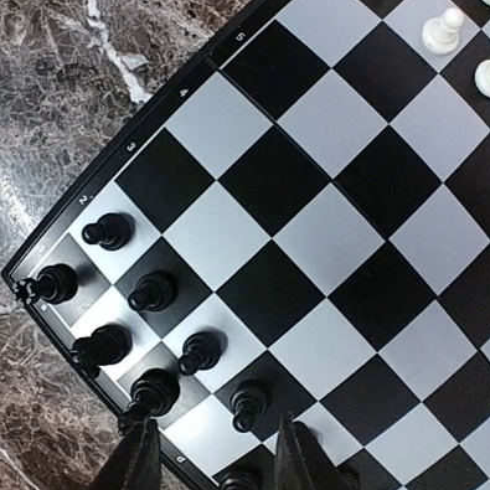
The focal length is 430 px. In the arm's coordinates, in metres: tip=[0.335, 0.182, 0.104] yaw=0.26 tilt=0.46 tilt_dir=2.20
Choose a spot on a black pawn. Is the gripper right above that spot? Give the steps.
Black pawn: at (111, 231)
Going straight down, the gripper lands at: (251, 350)
Error right in the image ≈ -0.056 m
Error up in the image ≈ 0.049 m
Image right, in the arm's axes = (cos(yaw), sin(yaw)) = (cos(0.26), sin(0.26)) = (0.966, 0.257)
Image up, in the arm's axes = (-sin(yaw), cos(yaw)) = (-0.257, 0.966)
Move = error right × image right + error up × image up = -0.056 × (0.966, 0.257) + 0.049 × (-0.257, 0.966) = (-0.067, 0.033) m
Goal = tip + move = (0.335, 0.182) + (-0.067, 0.033) = (0.268, 0.215) m
Distance to move = √((-0.067)² + 0.033²) = 0.075 m
Lined up (within 0.02 m)? 0.075 ≥ 0.02, so no
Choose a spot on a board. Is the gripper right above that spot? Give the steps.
Board: at (354, 215)
Going straight down, the gripper lands at: (251, 350)
Error right in the image ≈ 0.039 m
Error up in the image ≈ 0.055 m
Image right, in the arm's axes = (cos(yaw), sin(yaw)) = (cos(0.26), sin(0.26)) = (0.966, 0.257)
Image up, in the arm's axes = (-sin(yaw), cos(yaw)) = (-0.257, 0.966)
Move = error right × image right + error up × image up = 0.039 × (0.966, 0.257) + 0.055 × (-0.257, 0.966) = (0.024, 0.063) m
Goal = tip + move = (0.335, 0.182) + (0.024, 0.063) = (0.359, 0.245) m
Distance to move = √(0.024² + 0.063²) = 0.067 m
Lined up (within 0.02 m)? 0.067 ≥ 0.02, so no
